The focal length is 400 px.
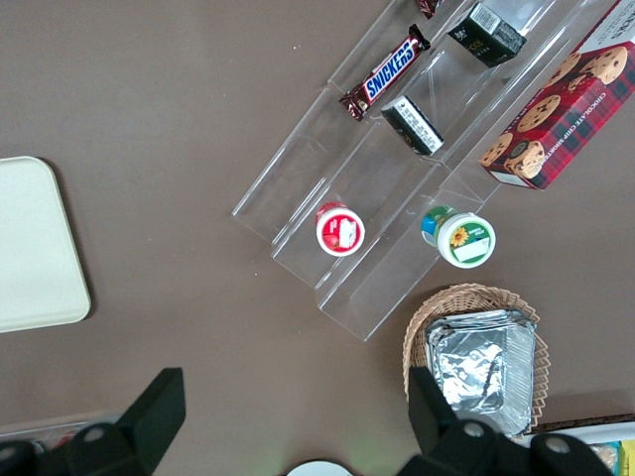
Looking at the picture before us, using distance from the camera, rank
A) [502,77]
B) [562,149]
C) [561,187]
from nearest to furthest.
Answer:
[562,149] → [502,77] → [561,187]

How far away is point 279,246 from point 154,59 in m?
0.31

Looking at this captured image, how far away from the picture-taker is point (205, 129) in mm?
566

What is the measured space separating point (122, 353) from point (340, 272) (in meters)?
0.40

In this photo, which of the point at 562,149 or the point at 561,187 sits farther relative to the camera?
the point at 561,187

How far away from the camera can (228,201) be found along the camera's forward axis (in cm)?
59.3

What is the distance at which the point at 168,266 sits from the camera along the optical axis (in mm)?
611

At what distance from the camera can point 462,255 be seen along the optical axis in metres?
0.38

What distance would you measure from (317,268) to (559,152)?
1.178ft

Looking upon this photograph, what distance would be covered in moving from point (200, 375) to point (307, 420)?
0.20 metres

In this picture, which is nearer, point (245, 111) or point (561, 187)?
point (245, 111)

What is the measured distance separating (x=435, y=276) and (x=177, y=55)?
50.5cm

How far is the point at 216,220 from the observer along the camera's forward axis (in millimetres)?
598

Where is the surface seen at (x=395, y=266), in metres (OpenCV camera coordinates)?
(0.099, 0.043, 0.542)

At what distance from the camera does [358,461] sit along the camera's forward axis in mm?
707

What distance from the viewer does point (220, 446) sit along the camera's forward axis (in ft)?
2.24

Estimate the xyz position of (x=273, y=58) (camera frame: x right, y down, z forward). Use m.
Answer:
(-0.070, -0.247, 0.550)

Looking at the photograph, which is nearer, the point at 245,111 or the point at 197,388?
the point at 245,111

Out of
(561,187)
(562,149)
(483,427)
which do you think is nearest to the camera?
(483,427)

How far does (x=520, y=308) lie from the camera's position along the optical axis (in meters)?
0.61

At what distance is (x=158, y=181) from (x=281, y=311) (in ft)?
0.90

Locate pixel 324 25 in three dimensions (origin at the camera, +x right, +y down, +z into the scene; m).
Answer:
(0.002, -0.290, 0.546)

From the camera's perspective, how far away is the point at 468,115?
1.859 ft
